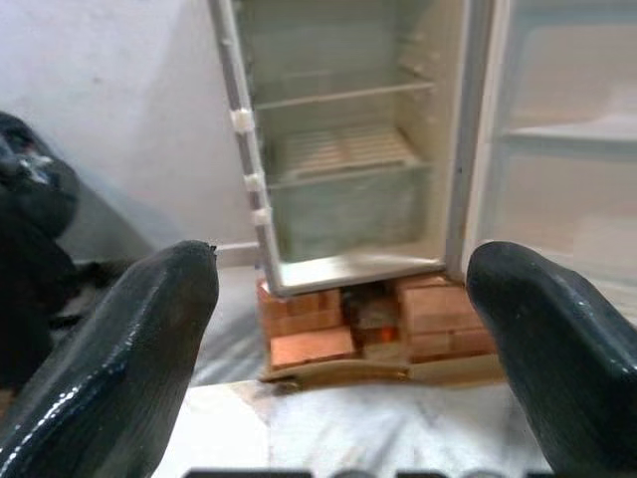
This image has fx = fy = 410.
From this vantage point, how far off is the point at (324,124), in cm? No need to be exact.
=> 104
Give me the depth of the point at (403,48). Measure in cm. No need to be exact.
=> 92
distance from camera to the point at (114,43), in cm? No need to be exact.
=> 98
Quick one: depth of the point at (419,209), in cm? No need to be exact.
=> 95
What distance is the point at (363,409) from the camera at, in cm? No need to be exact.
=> 90
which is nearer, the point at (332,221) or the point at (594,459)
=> point at (594,459)
